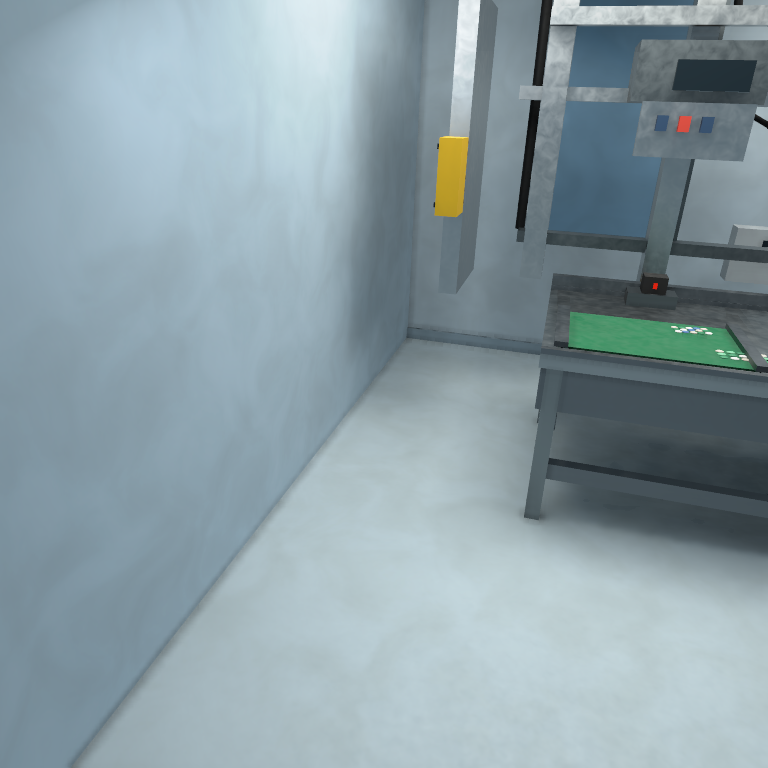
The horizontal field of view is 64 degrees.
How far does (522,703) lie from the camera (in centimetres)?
201.7

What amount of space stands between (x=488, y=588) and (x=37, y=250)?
2001mm

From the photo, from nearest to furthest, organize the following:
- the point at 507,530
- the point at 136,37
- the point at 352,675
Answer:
the point at 136,37
the point at 352,675
the point at 507,530

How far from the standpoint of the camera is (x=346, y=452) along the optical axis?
345.0 centimetres

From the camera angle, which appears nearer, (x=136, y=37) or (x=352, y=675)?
(x=136, y=37)

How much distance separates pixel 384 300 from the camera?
4.36 meters

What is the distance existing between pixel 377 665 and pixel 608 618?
0.93m

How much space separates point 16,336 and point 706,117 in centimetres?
301.3

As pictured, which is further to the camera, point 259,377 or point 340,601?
point 259,377

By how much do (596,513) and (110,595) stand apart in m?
2.19

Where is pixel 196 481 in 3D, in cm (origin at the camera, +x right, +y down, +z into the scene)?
(-68.1, 35.4, 222.3)

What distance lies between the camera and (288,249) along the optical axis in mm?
2692

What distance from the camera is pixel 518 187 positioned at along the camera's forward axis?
178.63 inches

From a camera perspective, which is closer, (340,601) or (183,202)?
(183,202)

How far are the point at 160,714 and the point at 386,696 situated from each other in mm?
722

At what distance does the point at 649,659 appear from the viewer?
2.20 metres

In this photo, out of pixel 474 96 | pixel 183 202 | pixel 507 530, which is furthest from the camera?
pixel 474 96

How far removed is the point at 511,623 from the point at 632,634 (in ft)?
1.48

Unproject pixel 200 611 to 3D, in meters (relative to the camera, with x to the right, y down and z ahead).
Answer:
(-0.701, 0.869, 2.336)

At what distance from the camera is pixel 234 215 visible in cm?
221.0

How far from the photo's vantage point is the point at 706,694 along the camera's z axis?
2072mm

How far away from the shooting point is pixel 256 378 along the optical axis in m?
2.57

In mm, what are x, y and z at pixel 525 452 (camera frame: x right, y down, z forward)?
(813, 394, 3517)
